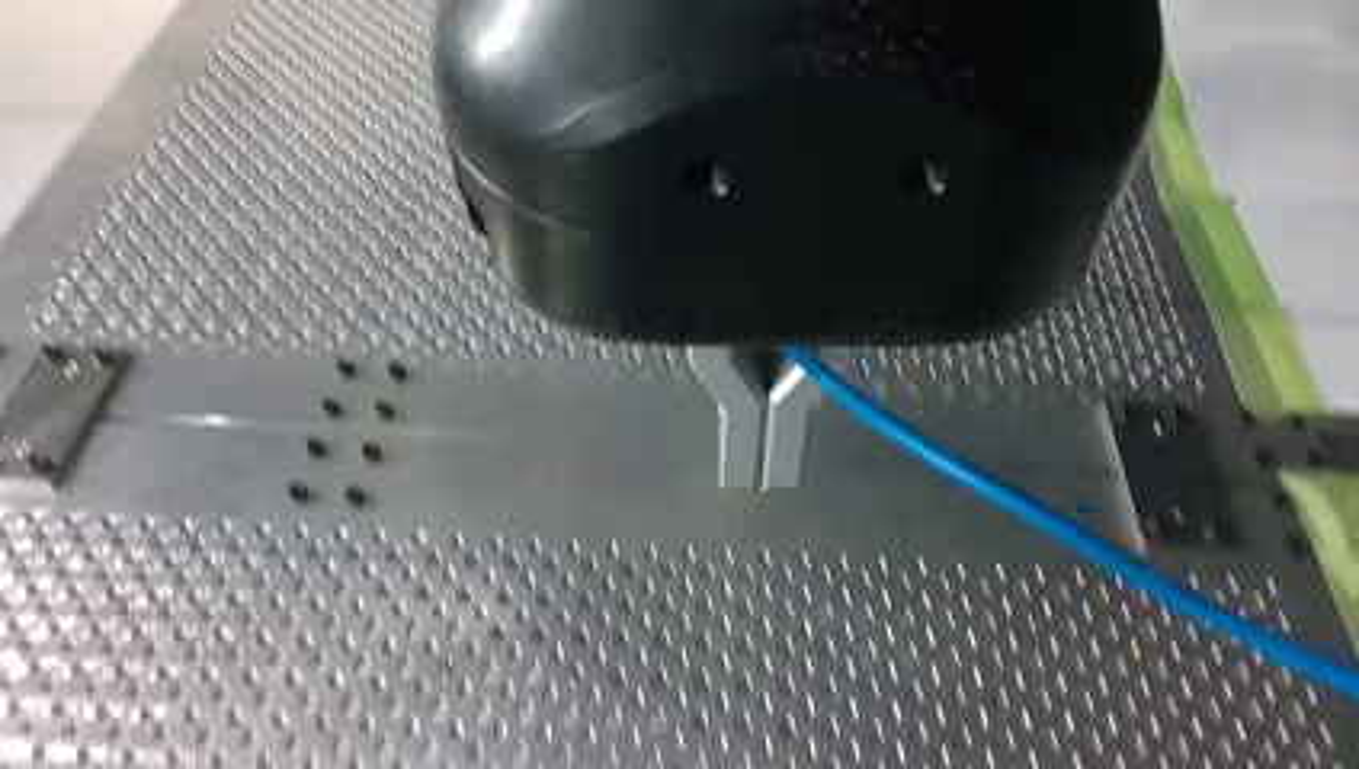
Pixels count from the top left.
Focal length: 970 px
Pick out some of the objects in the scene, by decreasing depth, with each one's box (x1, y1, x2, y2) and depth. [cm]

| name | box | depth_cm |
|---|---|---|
| black metal bracket | [0, 346, 131, 493] | 55.6 |
| black metal bracket | [1106, 404, 1240, 548] | 53.2 |

